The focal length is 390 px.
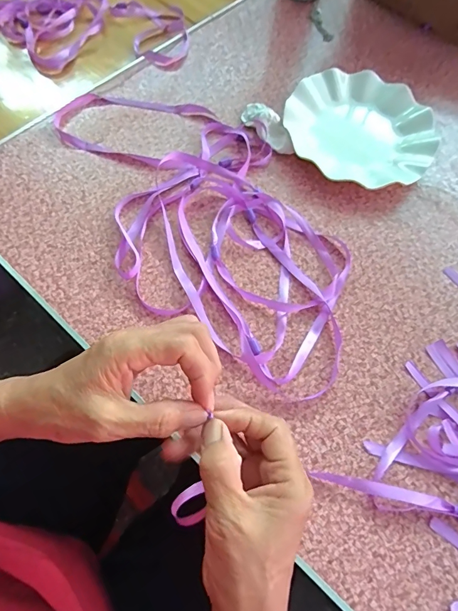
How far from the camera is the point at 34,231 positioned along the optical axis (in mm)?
410

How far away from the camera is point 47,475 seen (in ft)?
1.67

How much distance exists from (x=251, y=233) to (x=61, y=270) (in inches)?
7.88

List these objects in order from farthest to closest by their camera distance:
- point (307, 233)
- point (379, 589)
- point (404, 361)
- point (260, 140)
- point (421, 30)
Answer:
point (421, 30) > point (260, 140) > point (307, 233) > point (404, 361) > point (379, 589)

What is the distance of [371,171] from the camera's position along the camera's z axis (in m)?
0.45

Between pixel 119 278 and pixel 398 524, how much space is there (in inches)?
13.04

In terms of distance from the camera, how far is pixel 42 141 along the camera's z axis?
45.7 centimetres

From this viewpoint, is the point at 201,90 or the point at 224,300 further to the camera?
the point at 201,90

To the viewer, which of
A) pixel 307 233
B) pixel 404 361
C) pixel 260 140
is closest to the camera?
pixel 404 361

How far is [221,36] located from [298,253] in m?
0.36

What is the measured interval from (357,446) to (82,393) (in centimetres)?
23.9

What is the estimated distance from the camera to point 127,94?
0.49 m

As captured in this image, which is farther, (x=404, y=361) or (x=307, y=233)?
(x=307, y=233)

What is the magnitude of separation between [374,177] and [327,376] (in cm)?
23.9

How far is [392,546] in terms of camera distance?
313 millimetres

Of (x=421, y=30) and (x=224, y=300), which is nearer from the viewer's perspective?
(x=224, y=300)

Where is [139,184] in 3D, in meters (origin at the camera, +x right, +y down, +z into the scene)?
(-0.101, -0.138, 0.443)

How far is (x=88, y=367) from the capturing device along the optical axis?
0.24m

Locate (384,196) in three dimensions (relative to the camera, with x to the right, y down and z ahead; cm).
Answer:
(18.3, -12.8, 45.8)

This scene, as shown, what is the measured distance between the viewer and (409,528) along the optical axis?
31.9 cm

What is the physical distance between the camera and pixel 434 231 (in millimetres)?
444

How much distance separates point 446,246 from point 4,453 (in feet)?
1.97

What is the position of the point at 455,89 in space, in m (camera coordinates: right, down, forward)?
(0.312, -0.298, 0.538)
